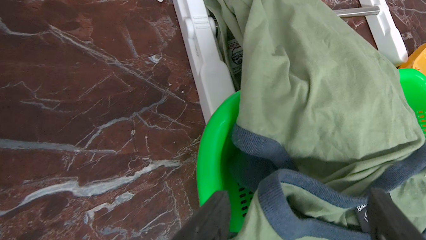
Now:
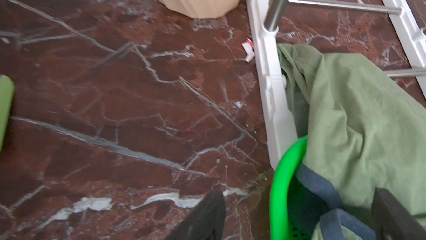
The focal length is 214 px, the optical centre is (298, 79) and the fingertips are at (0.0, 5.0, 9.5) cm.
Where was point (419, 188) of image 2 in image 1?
[368, 130]
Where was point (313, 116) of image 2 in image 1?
[246, 65]
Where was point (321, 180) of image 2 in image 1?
[260, 140]
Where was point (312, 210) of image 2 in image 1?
[256, 170]
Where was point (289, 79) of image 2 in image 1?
[218, 22]
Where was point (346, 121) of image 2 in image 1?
[289, 68]
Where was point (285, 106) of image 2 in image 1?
[215, 56]
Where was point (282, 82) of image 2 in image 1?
[209, 26]
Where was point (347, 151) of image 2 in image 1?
[290, 102]
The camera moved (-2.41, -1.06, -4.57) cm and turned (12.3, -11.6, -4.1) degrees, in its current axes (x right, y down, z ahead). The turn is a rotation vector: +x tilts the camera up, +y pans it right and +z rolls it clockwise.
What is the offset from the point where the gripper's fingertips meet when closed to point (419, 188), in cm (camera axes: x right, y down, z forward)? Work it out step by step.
In image 1: (368, 130)
Lens distortion: small, but non-square pixels can throw off triangulation
Depth by eye ≈ 23.0 cm
Right of the camera ≈ 13.1 cm
Down from the camera ≈ 10.9 cm
Offset = (right, down, depth) - fingertips = (13.1, 10.9, 23.0) - (0.0, 5.0, 9.5) = (13.1, 5.9, 13.5) cm
Between the fingers? no
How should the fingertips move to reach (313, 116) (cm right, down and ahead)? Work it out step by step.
In image 1: (246, 65)
Lens distortion: small
Corrected for the turn = (246, 65) rotated by (-12.3, 11.6, 4.1) degrees = (290, 109)
Disparity in x = 290 - 313 = -23 px
Pixels from centre = 290 - 298 = -8 px
Depth = (focal length * move right - pixels from centre * move ahead) / disparity = (214 * (-2.41) - (-8) * (-4.57)) / (-23) = (-515.74 - 36.56) / (-23) = -552.3 / (-23) = 24.0 cm
Right of the camera ≈ 1.7 cm
Down from the camera ≈ 3.8 cm
Offset = (right, down, depth) - fingertips = (1.7, 3.8, 24.0) - (0.0, 5.0, 9.5) = (1.7, -1.2, 14.5) cm
Between the fingers? no
